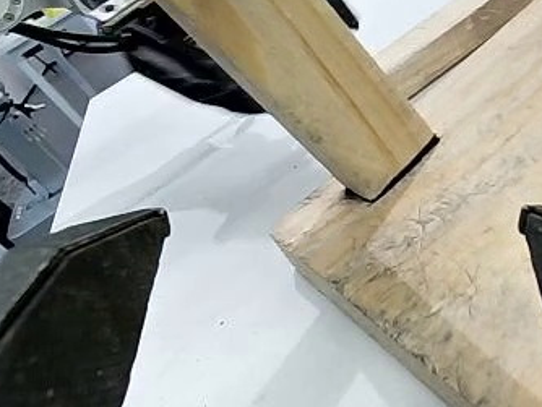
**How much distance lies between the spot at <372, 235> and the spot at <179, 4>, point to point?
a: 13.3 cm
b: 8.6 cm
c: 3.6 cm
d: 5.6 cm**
b

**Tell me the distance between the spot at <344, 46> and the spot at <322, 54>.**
0.8 cm

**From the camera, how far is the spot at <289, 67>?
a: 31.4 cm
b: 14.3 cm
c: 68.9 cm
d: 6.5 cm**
b

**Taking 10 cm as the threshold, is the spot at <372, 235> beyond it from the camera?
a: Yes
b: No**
a

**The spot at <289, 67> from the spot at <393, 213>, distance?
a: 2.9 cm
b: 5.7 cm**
b

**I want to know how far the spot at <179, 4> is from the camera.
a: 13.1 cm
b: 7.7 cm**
a

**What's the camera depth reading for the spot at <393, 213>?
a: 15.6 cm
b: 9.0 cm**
a

